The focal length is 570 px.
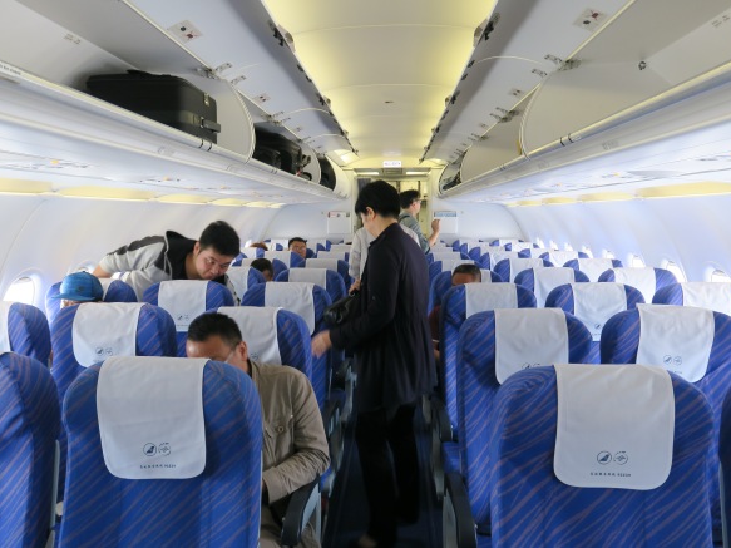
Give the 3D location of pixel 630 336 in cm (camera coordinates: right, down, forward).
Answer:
(129, 31, 280)

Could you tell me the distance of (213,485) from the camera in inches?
66.4

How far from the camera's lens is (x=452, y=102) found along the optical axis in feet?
17.3

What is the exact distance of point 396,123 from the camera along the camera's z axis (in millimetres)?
9094

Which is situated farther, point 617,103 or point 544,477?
point 617,103

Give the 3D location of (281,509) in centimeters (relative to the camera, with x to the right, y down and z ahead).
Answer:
(-33, 93, 225)

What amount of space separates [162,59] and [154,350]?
1.86 metres

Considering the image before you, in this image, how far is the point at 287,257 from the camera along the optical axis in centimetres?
807

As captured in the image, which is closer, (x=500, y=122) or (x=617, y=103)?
(x=617, y=103)

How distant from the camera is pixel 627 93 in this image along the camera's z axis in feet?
14.0

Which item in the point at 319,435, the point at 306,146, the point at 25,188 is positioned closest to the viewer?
the point at 319,435

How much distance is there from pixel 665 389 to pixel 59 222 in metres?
6.13

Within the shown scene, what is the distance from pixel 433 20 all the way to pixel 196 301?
117 inches

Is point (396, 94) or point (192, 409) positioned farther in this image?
point (396, 94)

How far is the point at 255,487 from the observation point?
1684 mm

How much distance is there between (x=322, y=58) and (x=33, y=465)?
4.59 meters

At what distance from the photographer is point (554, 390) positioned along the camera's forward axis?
157cm

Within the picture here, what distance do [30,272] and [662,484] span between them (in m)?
6.11

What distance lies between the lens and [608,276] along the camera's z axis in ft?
18.3

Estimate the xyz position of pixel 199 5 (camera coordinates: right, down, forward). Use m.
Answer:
(-0.76, -1.23, 2.59)

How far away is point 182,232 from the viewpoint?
10494 millimetres

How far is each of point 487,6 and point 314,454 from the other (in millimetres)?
3776

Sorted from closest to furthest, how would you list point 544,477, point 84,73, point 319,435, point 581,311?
point 544,477, point 319,435, point 84,73, point 581,311
